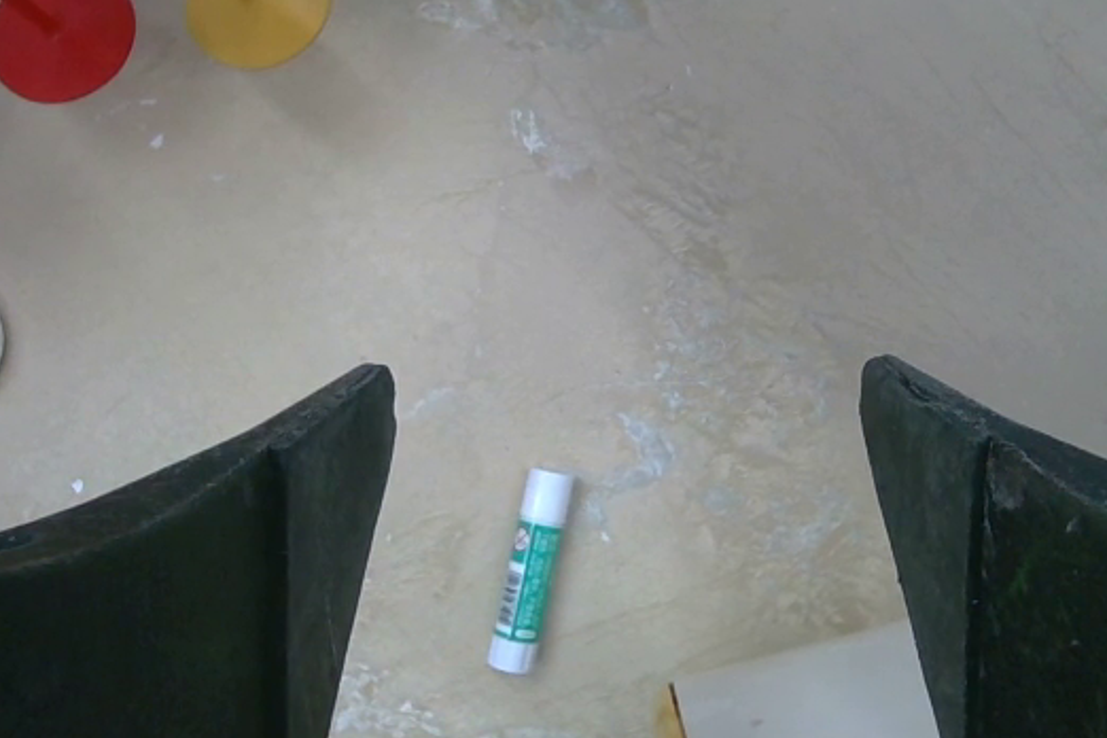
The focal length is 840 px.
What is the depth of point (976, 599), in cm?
10.0
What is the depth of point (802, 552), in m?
0.36
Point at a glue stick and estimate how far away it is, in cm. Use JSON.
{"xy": [529, 584], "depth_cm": 34.3}
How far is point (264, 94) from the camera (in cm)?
41.0
